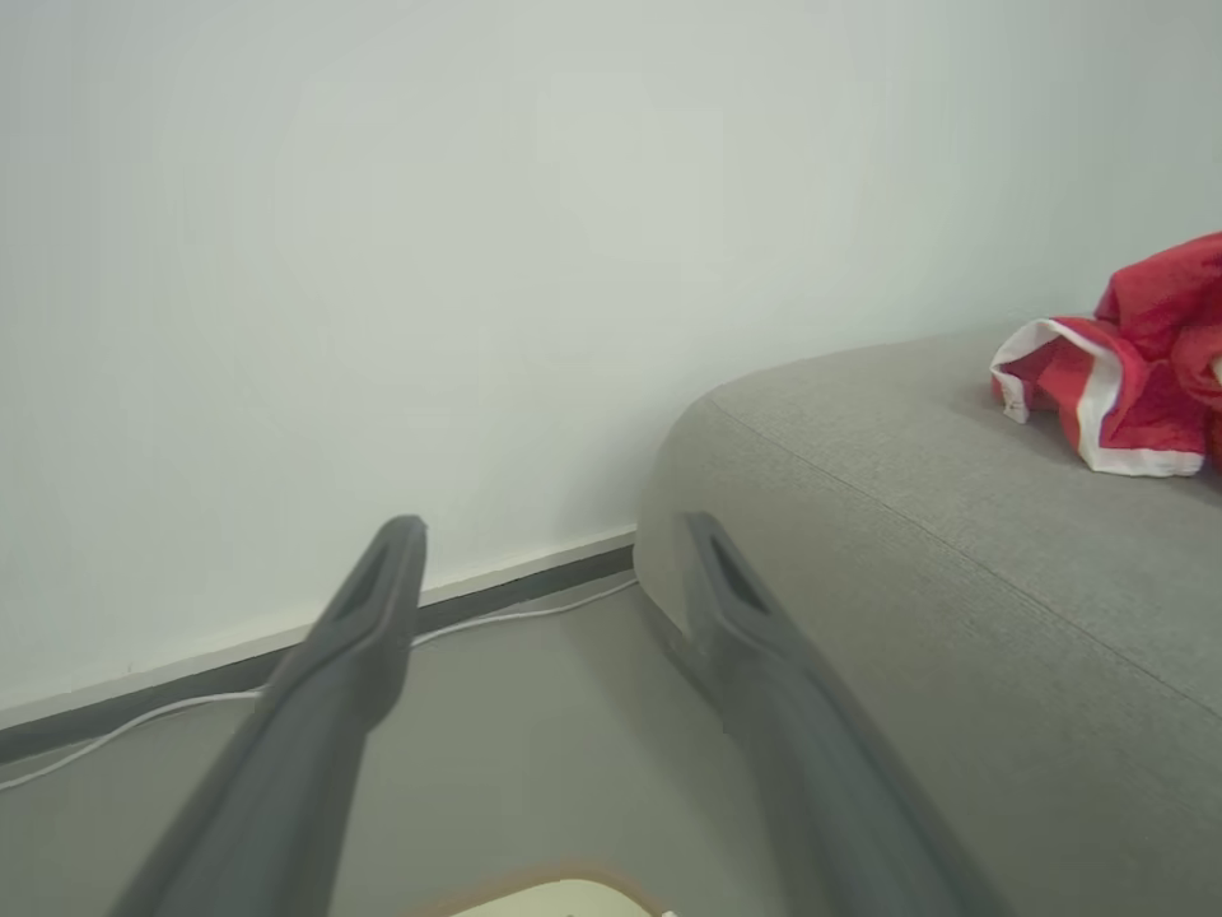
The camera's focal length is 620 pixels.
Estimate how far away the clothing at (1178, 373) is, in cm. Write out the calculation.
Real span: about 16.5 cm
Edges: (1148, 477), (1221, 232)
Apparent span = sqrt((1221 - 1148)^2 + (477 - 232)^2) = 256 px
Distance from the camera = focal length * real span / apparent span = 620 * 16.5 / 256 = 40.0 cm
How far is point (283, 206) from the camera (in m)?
0.479
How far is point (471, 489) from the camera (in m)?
0.720
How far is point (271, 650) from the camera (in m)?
0.684
